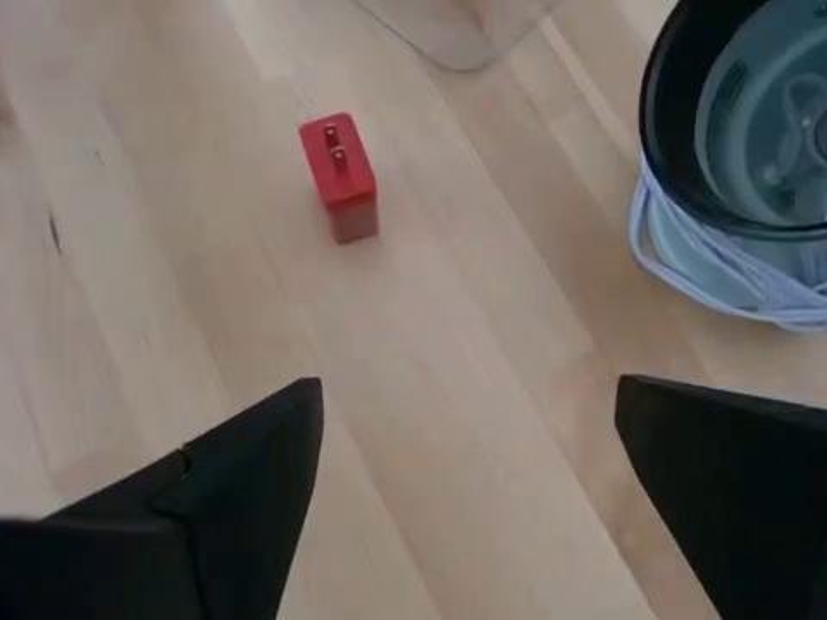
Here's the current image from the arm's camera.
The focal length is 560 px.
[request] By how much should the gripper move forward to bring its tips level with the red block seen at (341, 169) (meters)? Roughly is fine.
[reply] 0.18 m.
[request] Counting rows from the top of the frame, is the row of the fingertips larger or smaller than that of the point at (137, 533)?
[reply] Smaller.
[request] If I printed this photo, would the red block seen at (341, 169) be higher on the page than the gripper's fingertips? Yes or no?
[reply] Yes.
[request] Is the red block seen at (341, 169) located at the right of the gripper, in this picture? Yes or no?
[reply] No.
